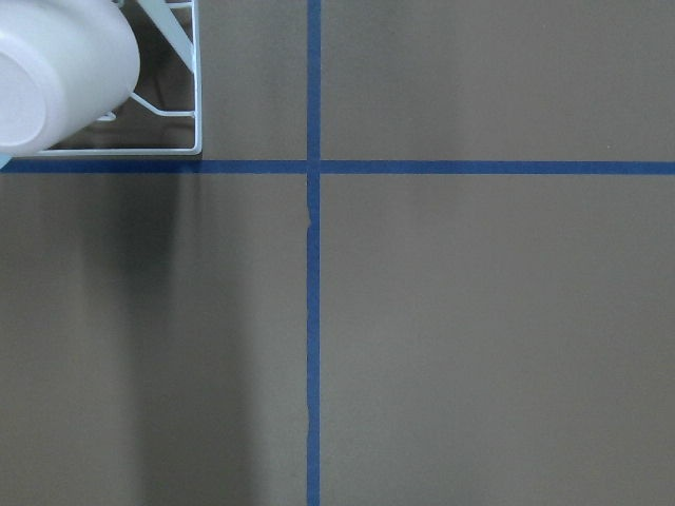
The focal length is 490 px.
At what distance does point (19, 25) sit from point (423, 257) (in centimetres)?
27.8

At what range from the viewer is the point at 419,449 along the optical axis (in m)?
0.376

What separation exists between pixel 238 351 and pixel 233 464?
0.087 metres

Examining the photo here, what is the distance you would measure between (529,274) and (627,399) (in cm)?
12.6

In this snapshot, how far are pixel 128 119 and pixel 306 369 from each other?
227 millimetres

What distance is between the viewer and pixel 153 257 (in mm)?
363

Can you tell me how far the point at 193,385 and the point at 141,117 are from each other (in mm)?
203

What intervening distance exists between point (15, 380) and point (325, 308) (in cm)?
23.7

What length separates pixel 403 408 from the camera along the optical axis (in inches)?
14.75

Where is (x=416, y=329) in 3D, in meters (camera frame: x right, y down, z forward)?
(0.059, 0.060, 0.372)

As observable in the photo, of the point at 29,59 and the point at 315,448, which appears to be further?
the point at 315,448

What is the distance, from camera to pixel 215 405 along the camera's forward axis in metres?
0.369

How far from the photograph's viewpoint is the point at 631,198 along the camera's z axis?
1.225 feet

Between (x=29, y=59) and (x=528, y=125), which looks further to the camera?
(x=528, y=125)

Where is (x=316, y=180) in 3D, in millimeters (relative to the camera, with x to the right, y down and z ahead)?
(-16, -53, 365)

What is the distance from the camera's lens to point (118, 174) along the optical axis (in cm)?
36.0

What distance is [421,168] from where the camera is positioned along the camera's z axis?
36.7 centimetres

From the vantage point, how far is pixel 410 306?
0.371 meters

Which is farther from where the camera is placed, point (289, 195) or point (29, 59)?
point (289, 195)

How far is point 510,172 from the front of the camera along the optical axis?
370 mm

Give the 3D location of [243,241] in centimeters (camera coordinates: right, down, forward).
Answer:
(-7.2, -0.7, 36.5)
